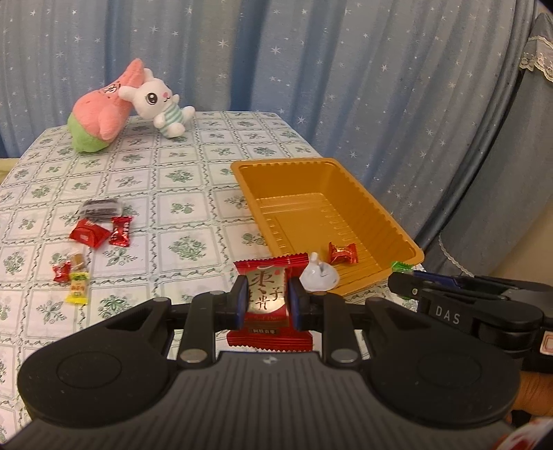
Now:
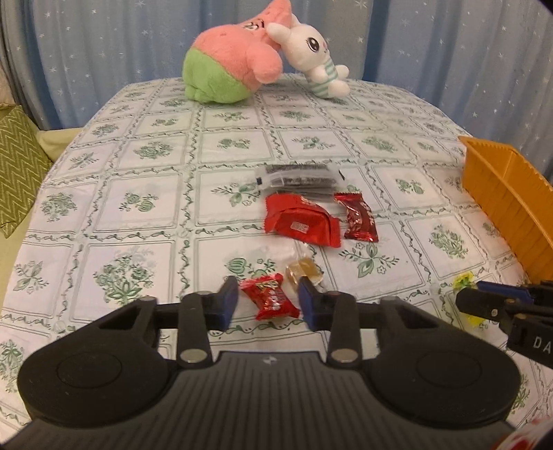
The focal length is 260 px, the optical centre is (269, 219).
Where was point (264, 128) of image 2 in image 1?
[104, 172]
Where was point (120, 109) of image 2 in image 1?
[34, 156]
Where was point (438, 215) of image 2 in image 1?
[193, 229]
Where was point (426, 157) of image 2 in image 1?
[220, 182]
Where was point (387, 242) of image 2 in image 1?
[135, 247]
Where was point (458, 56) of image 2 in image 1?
[336, 74]
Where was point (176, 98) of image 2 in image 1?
[68, 146]
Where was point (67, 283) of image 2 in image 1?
out of view
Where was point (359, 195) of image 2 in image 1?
[128, 217]
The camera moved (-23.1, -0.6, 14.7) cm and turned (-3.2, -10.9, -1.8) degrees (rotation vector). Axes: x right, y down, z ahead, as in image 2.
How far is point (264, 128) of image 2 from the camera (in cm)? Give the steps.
Match in image 1: (104, 172)
Lens distortion: too large to triangulate
Estimated depth ≈ 33.7 cm
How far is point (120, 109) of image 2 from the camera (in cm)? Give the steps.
Match in image 1: (34, 156)
Lens distortion: too large to triangulate
Estimated depth ≈ 38.3 cm
